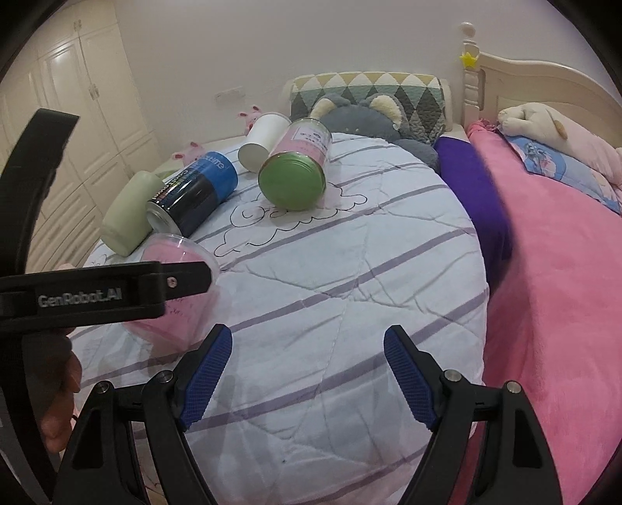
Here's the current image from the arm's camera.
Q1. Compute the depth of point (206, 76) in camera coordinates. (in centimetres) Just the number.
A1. 103.1

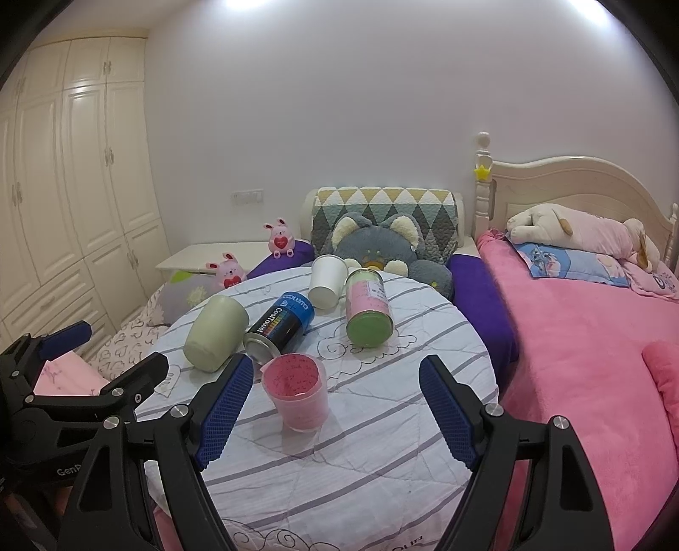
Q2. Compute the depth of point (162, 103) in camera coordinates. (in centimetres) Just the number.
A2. 119.8

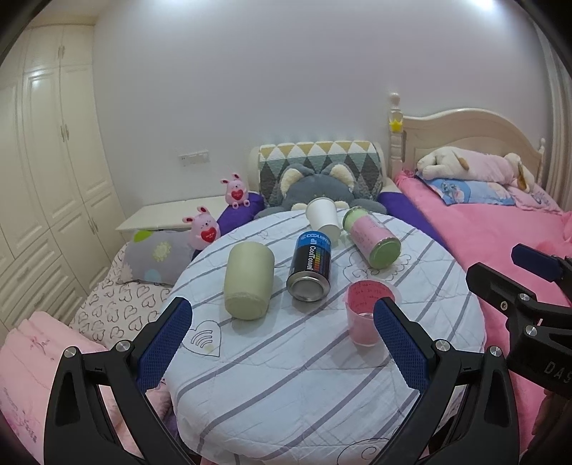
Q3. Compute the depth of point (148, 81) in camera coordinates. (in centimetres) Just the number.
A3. 103.7

